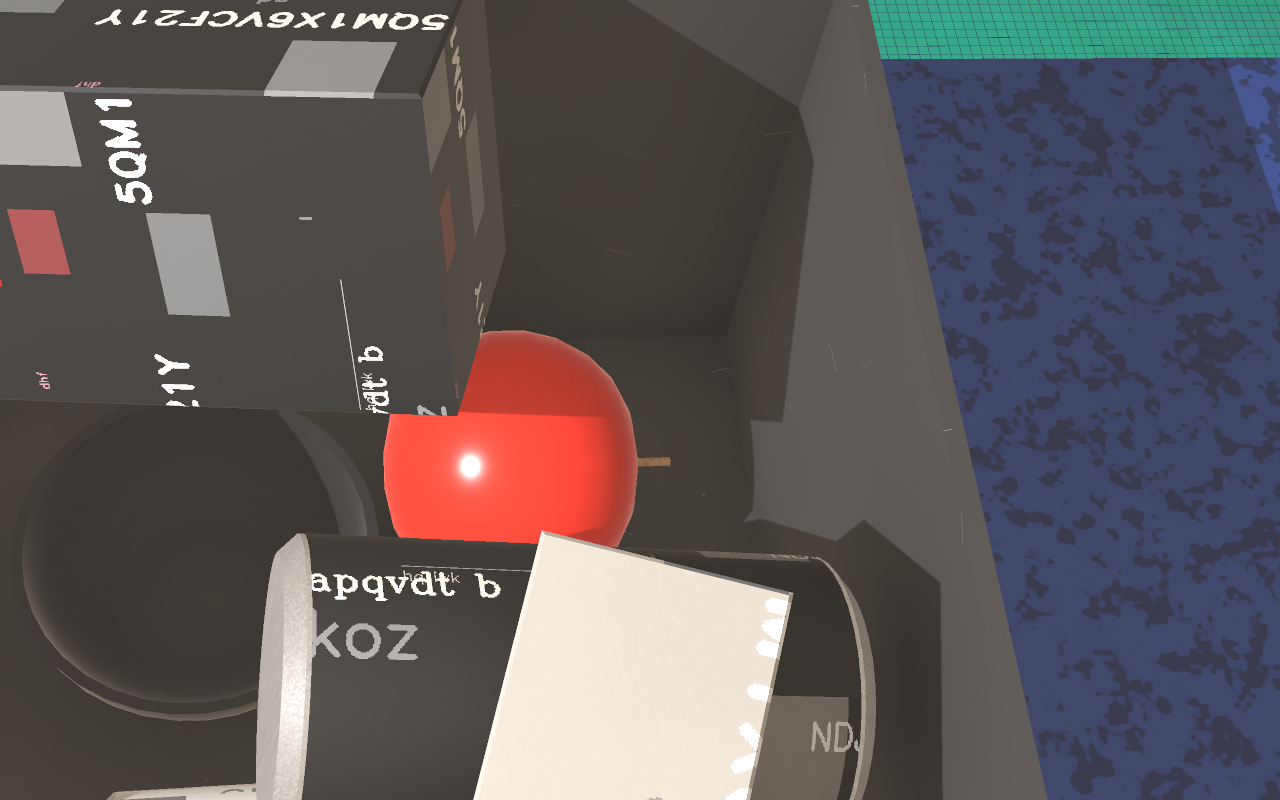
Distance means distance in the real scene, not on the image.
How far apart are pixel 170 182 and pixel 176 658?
184mm

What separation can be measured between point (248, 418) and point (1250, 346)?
0.337 metres

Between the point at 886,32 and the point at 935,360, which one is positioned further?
the point at 886,32

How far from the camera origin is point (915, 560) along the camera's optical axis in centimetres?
39.3

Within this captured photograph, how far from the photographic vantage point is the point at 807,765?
36.4cm

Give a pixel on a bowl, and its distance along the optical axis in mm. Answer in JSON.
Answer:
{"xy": [174, 549], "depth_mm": 512}

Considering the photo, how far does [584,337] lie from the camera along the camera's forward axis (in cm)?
57.1

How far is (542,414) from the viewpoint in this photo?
468 mm

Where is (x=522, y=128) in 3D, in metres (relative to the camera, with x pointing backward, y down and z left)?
(-0.477, -0.073, 0.031)

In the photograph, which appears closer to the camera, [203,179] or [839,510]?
[203,179]

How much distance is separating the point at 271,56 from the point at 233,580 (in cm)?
20.1

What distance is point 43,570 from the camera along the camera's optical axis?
481 millimetres

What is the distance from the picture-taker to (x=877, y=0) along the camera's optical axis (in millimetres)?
1806

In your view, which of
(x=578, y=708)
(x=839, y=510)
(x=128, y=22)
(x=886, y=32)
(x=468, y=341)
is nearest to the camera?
(x=578, y=708)

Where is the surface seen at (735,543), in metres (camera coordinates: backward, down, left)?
(-0.542, 0.044, -0.029)

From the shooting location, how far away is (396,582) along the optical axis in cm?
35.2

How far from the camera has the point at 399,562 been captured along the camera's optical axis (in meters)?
0.358

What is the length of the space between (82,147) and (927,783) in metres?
0.222
